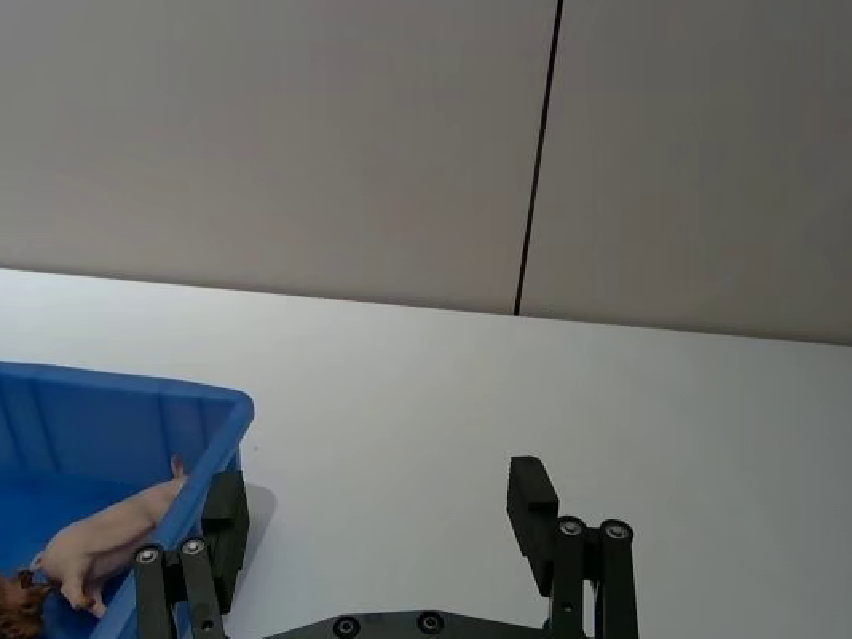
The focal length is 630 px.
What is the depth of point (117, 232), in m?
0.599
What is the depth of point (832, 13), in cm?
41.7
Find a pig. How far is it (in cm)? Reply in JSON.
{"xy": [94, 548], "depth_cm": 28.9}
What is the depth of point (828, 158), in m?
0.458
